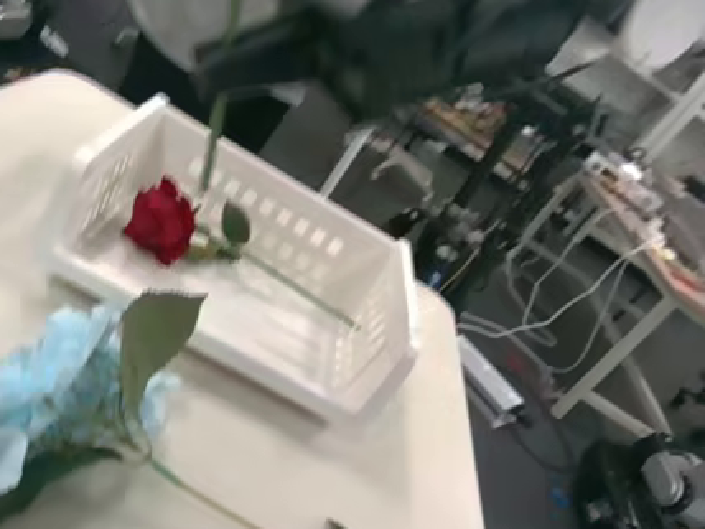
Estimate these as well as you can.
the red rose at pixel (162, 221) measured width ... 72 millimeters.
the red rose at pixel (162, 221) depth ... 673 millimeters.
